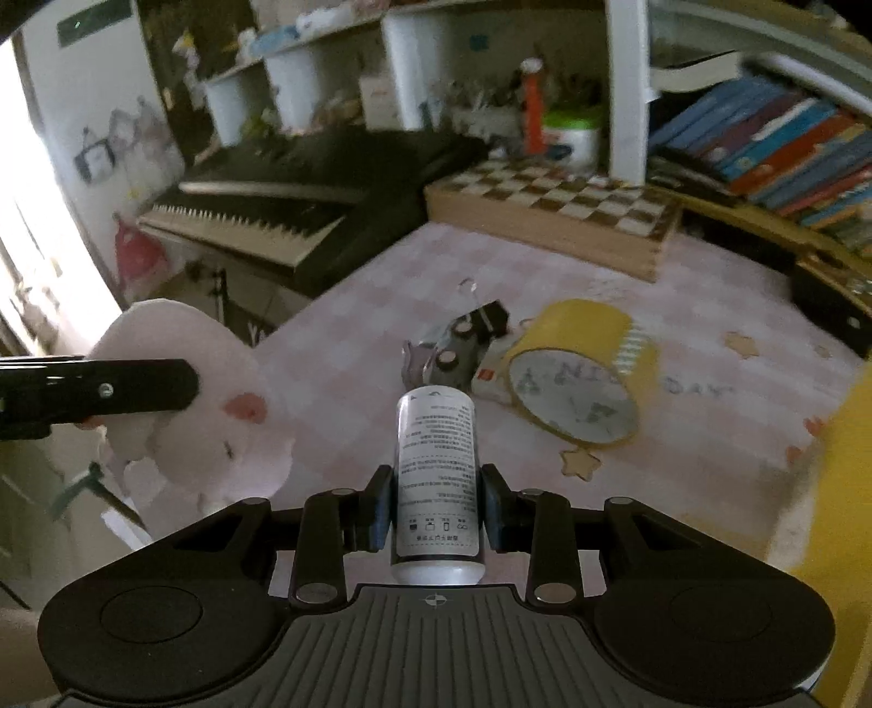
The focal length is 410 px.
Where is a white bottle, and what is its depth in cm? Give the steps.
Location: (437, 468)
Edge pixels: (396, 485), (476, 485)
Span in the image = 476 − 396 = 80 px
Physical span ≈ 2.5 cm
Distance = focal length × physical span / span in the image = 410 × 2.5 / 80 = 12.8 cm
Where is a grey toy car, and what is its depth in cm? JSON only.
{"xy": [443, 353], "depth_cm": 26.0}
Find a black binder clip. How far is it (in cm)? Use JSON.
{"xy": [488, 317], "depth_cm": 30.3}
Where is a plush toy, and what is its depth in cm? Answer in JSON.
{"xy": [204, 445], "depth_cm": 12.6}
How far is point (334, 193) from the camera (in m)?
0.531
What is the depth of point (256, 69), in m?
0.897
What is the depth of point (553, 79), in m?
0.543
